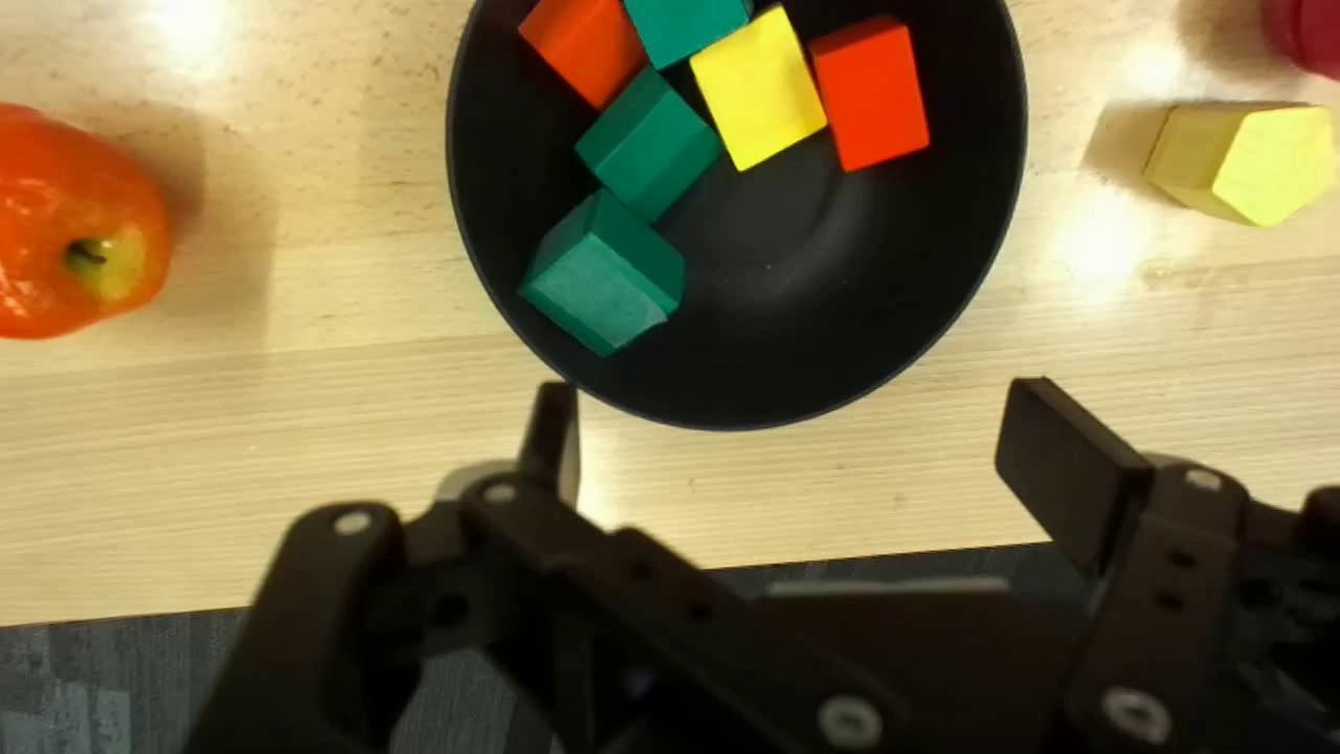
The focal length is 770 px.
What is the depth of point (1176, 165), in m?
0.27
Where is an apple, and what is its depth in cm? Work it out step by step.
Pixel: (73, 216)
Opposite edges: (86, 133), (86, 326)
Apparent span = 326 - 133 = 193 px
True span: about 6.4 cm
Depth = focal length * true span / apparent span = 770 * 6.4 / 193 = 25.5 cm
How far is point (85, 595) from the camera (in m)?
0.37
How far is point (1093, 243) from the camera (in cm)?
29.8
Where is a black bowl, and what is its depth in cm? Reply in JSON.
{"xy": [796, 314], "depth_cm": 29.4}
